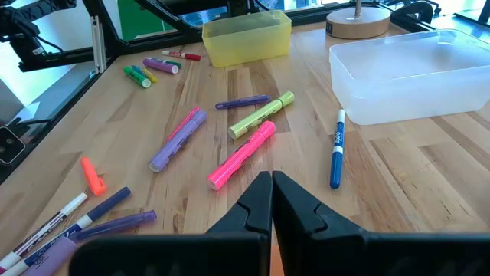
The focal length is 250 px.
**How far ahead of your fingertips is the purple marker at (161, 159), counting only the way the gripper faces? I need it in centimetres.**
About 18.2 centimetres.

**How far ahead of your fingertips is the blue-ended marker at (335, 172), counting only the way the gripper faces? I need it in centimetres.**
About 13.4 centimetres.

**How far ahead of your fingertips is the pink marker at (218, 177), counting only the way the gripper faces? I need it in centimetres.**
About 14.3 centimetres.

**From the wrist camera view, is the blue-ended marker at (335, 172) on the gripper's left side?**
No.

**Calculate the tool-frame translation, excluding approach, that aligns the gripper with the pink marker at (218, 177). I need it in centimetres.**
Left: 4.6 centimetres, down: 8.1 centimetres.

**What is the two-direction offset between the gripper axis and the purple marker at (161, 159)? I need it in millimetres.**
Left: 122 millimetres, down: 78 millimetres.

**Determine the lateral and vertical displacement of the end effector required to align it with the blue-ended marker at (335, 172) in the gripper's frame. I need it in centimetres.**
Right: 7.9 centimetres, down: 6.9 centimetres.

